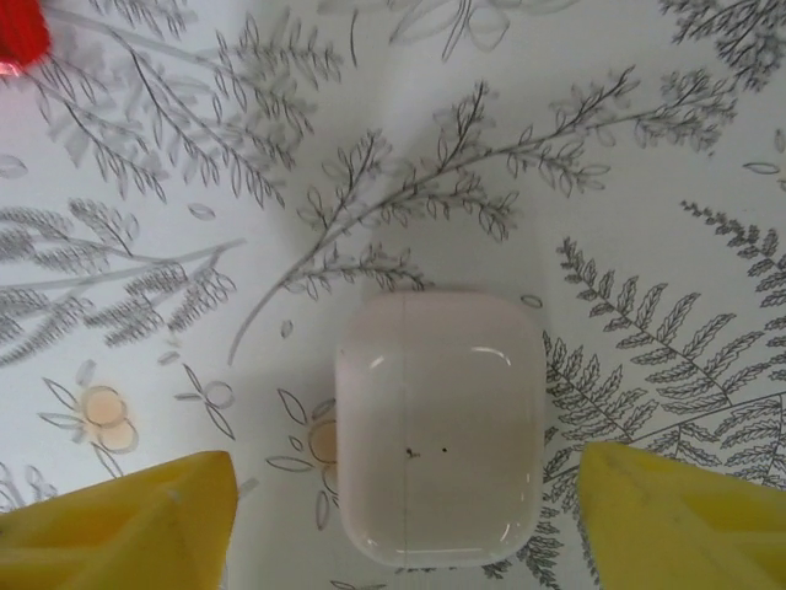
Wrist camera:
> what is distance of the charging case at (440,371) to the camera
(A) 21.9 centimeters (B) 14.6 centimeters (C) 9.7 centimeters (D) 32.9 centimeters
(C) 9.7 centimeters
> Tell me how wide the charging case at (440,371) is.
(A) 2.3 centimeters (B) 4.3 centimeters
(B) 4.3 centimeters
